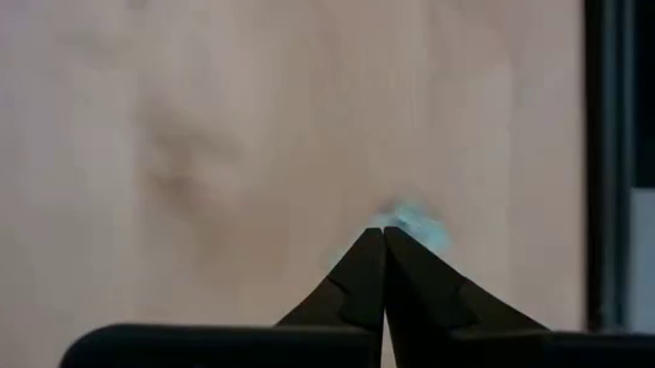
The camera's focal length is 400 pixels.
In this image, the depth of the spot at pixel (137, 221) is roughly 18cm.
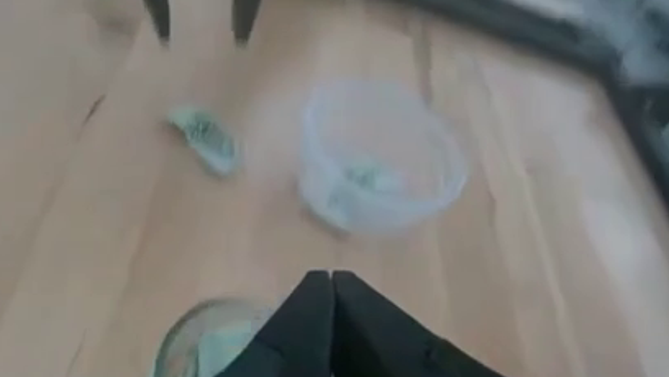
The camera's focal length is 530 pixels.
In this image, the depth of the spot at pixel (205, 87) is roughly 37cm.
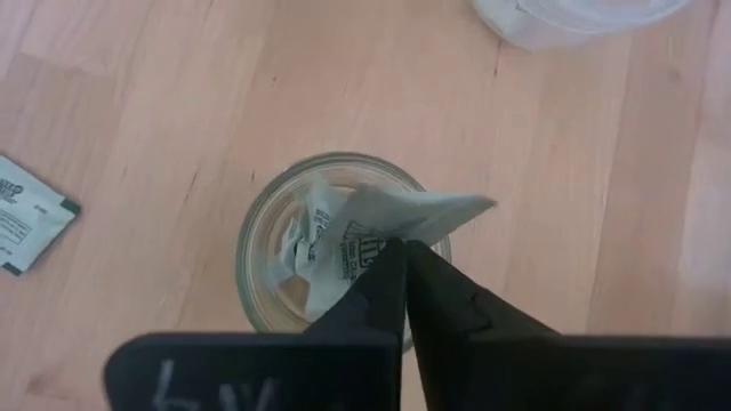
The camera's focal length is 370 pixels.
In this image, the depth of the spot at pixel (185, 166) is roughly 16cm.
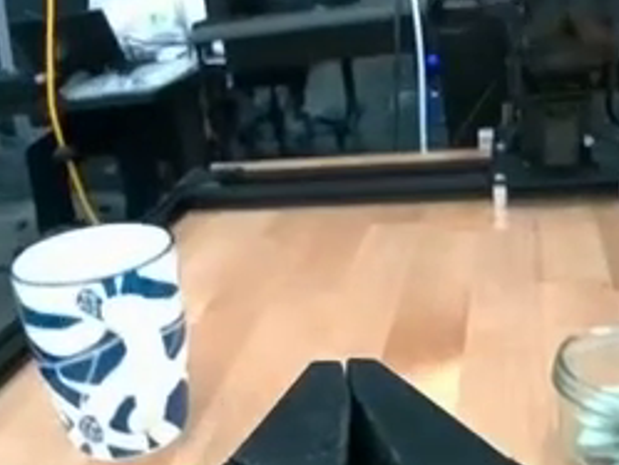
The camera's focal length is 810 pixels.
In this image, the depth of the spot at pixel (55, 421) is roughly 46cm.
